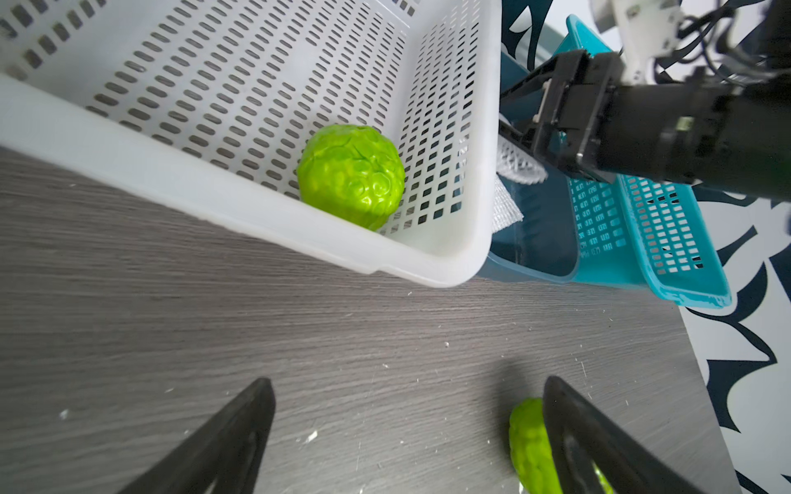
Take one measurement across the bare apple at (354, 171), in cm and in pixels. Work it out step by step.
Real span ≈ 6.6 cm
Opposite edges: (303, 150), (403, 192)
Span in the image = √((403 - 303)² + (192 - 150)²) = 108 px
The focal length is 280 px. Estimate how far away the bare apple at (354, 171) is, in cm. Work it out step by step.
Distance from the camera = focal length · real span / span in the image = 280 · 6.6 / 108 = 17.1 cm
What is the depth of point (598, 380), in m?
0.34
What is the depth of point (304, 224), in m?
0.10
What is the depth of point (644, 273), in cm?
24.9
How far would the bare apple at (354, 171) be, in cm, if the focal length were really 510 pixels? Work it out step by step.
Distance from the camera = focal length · real span / span in the image = 510 · 6.6 / 108 = 31.2 cm
